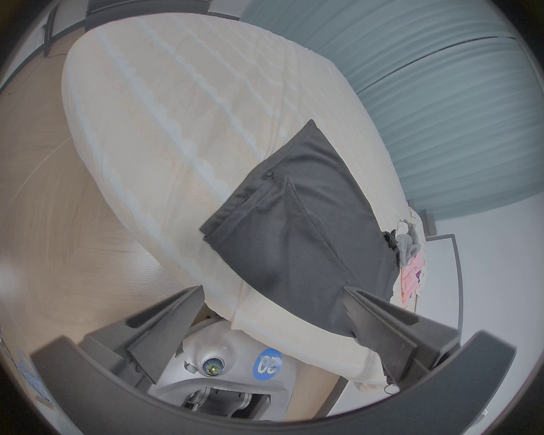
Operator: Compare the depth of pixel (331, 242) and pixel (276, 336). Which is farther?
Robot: pixel (331, 242)
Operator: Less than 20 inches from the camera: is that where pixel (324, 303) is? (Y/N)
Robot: Y
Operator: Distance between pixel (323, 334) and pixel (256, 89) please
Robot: 16.5 inches
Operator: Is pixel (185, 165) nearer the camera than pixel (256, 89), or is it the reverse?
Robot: pixel (185, 165)
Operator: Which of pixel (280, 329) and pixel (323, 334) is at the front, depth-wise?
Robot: pixel (280, 329)
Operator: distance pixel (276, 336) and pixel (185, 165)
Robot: 9.0 inches
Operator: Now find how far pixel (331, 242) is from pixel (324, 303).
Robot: 3.7 inches
